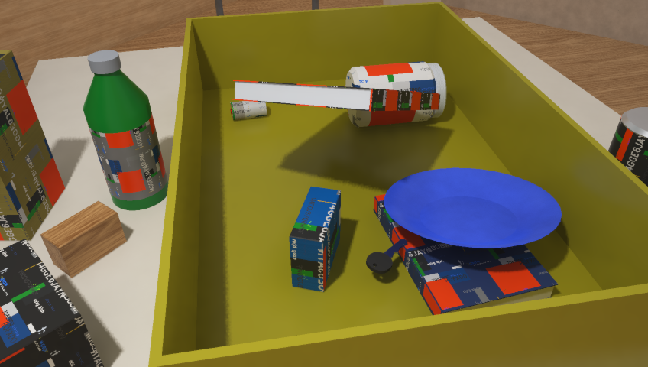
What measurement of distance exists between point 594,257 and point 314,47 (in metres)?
0.516

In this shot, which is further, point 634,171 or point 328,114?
point 328,114

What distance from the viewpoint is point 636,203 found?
0.443m

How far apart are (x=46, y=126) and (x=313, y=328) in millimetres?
538

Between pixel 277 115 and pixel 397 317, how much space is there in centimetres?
39.8

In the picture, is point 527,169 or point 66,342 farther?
point 527,169

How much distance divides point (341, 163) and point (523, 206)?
9.25 inches

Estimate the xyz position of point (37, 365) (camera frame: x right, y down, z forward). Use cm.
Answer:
(-21.2, 13.4, 38.2)

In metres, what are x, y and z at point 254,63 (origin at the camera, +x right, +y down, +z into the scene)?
(-0.111, -0.191, 0.828)

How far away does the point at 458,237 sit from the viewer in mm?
498

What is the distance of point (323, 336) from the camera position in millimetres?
319

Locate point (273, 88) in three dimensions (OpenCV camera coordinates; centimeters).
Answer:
(-4.8, -9.1, 49.6)

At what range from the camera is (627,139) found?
0.521 meters

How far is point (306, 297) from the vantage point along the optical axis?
19.47 inches

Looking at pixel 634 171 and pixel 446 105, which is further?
pixel 446 105

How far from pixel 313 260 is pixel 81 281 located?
0.779 feet

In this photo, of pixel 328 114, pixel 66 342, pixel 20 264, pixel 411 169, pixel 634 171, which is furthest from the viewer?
pixel 328 114

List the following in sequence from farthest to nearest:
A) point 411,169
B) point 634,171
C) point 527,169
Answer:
1. point 411,169
2. point 527,169
3. point 634,171

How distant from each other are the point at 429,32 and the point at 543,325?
23.91 inches

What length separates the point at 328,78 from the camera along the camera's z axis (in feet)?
2.841

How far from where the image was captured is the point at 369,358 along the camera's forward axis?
0.335 meters

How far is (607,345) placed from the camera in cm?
37.7

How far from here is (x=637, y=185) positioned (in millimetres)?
439
